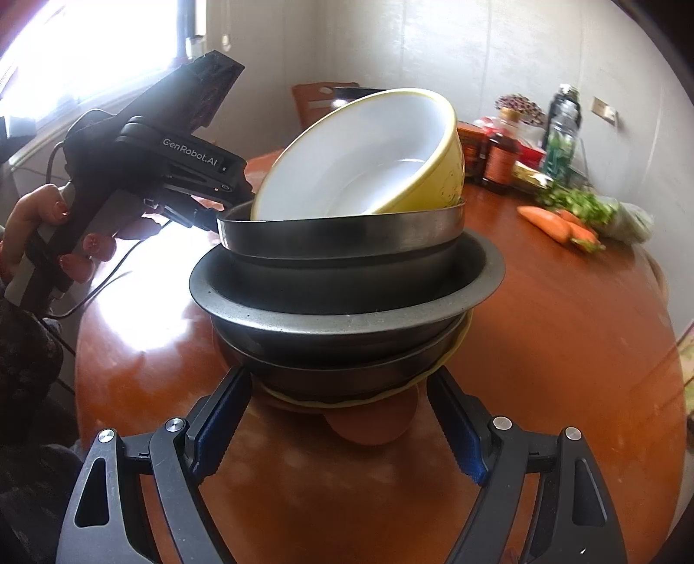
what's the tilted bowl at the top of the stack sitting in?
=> a grey metal pan
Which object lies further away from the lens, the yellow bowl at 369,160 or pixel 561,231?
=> Looks like pixel 561,231.
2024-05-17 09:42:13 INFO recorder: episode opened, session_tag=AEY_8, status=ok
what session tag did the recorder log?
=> The recorder logged session tag AEY_8.
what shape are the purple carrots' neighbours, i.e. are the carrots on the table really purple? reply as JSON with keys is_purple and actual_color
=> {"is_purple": false, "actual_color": "orange"}
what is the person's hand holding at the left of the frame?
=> black handheld gripper device
